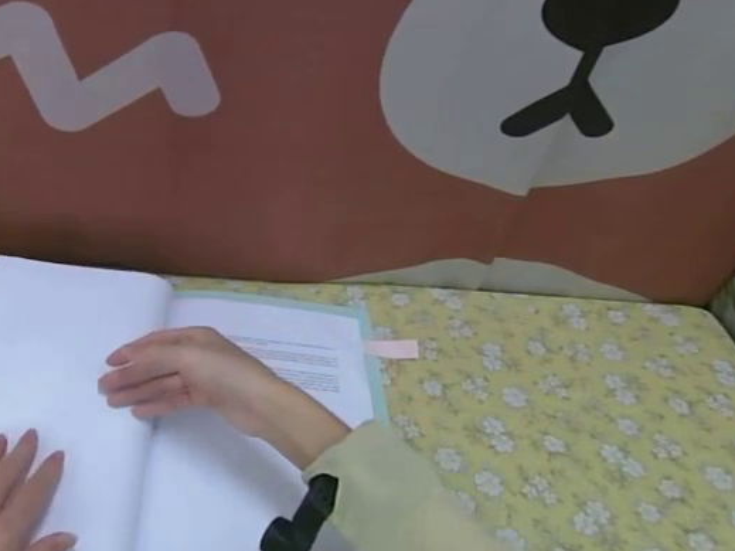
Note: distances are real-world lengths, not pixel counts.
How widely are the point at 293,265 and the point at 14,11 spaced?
370mm

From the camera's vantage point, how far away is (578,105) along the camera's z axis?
60.2 cm

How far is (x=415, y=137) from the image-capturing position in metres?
0.584

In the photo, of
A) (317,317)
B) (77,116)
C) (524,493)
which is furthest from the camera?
(317,317)

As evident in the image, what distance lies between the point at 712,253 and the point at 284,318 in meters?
0.448

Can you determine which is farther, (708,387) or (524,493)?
(708,387)

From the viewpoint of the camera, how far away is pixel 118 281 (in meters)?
0.619

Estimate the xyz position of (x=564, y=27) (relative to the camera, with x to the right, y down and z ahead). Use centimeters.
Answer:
(14.9, -21.1, 53.8)

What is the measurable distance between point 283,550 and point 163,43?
0.397 m

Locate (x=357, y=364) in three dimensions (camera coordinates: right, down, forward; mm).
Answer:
(-11, 91, 643)

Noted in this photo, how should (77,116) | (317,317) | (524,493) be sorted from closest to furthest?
(77,116), (524,493), (317,317)

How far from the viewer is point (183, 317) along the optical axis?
24.34 inches

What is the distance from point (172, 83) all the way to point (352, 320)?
1.047ft

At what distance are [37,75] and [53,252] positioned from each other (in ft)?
0.676

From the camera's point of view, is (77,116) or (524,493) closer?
(77,116)

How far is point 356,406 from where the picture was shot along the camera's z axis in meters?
0.609

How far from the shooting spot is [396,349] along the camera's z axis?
0.662 m

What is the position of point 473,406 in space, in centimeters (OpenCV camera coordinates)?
(9.2, 13.0, 64.9)

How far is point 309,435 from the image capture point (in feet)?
1.449

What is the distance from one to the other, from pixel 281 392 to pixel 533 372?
12.93 inches

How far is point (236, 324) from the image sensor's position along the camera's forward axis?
0.629m

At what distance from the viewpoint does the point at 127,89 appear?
1.611 ft
